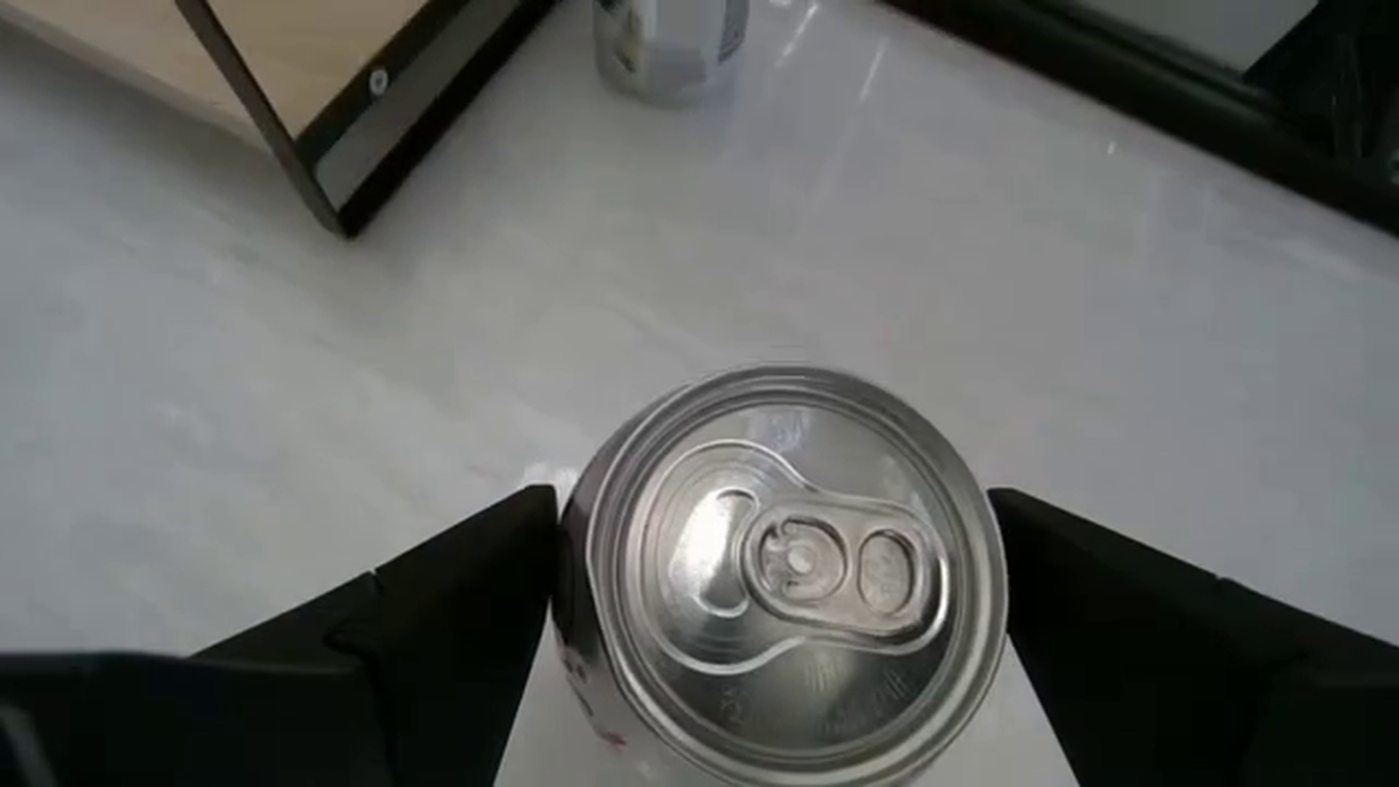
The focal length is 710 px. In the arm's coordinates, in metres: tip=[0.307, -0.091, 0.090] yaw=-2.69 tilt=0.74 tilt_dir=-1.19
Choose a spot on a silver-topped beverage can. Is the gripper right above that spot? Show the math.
Silver-topped beverage can: pixel (781, 571)
Where the gripper would land: (772, 518)
Error right in the picture ~ -0.003 m
Error up in the picture ~ -0.011 m
Picture right, in the arm's axes = (cos(yaw), sin(yaw)) = (cos(-2.69), sin(-2.69)) = (-0.900, -0.436)
Picture up, in the arm's axes = (-sin(yaw), cos(yaw)) = (0.436, -0.900)
Move = error right * picture right + error up * picture up = -0.003 * (-0.900, -0.436) + (-0.011) * (0.436, -0.900) = (-0.002, 0.011) m
New position = tip + move = (0.307, -0.091) + (-0.002, 0.011) = (0.305, -0.080) m
Distance to move = sqrt((-0.002)**2 + 0.011**2) = 0.011 m
Lined up (within 0.02 m)? 0.011 < 0.02, so yes
